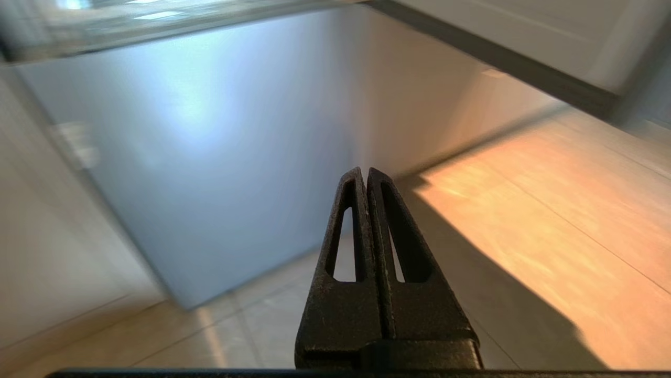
Query: What's the distance to pixel 116,307 from the camera position? Use millimetres.
Result: 1000
Query: Where along the depth axis is pixel 551,61, counting from the camera? Use millimetres.
Result: 389
Query: please estimate depth for pixel 206,227
Use millimetres.
Result: 875
Query: Relative to the camera, is pixel 140,202 farther off than pixel 60,20?
Result: Yes
Query: depth from camera for pixel 281,75
Use millimetres.
Result: 727
Query: Does the gap between the lens and pixel 191,77 exceed 490 millimetres?
Result: Yes
